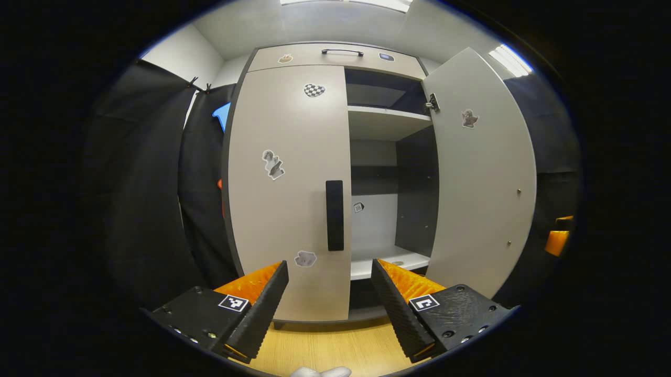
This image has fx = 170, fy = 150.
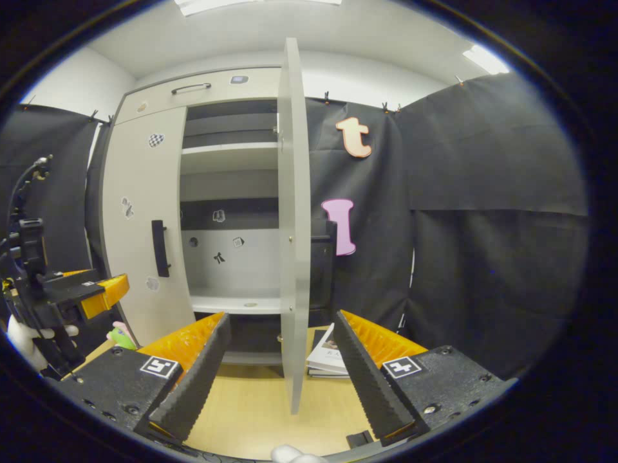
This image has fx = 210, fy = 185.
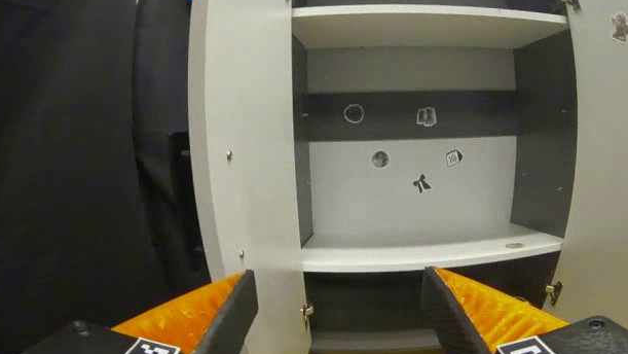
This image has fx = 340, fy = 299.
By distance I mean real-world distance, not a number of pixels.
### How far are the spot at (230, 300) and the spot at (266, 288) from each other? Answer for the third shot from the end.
0.031 metres

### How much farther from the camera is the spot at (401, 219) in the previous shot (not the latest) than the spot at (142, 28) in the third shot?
0.338 metres

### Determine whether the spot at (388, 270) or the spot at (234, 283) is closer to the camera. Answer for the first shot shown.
The spot at (234, 283)

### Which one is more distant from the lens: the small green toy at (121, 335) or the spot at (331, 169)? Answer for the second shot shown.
The spot at (331, 169)

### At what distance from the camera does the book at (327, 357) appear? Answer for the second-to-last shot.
0.584 metres

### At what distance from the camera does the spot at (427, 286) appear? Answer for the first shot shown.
0.083 metres

